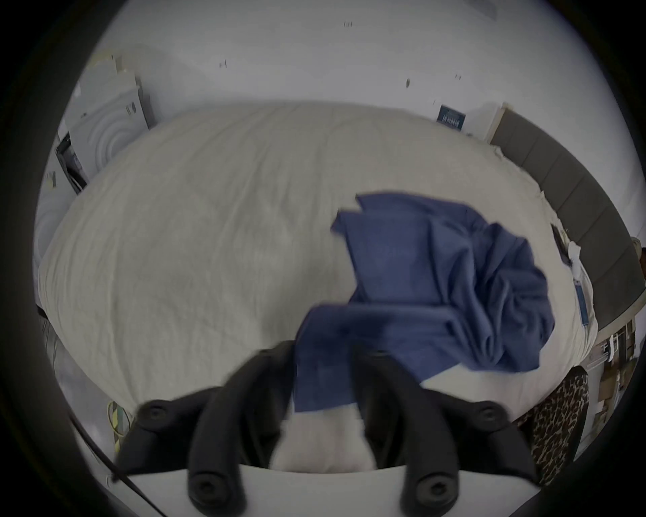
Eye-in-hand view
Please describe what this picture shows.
A fisheye view shows a dark two-fingered gripper in front of a bed with a pale sheet, on which a crumpled blue piece of fabric lies.
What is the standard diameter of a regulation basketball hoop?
18 inches, or about 46 centimetres.
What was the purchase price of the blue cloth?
The price of the blue cloth cannot be determined from the photo.
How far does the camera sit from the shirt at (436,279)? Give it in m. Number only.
0.200
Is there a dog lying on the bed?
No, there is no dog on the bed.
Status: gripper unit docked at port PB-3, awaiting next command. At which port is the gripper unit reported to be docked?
Port PB-3.
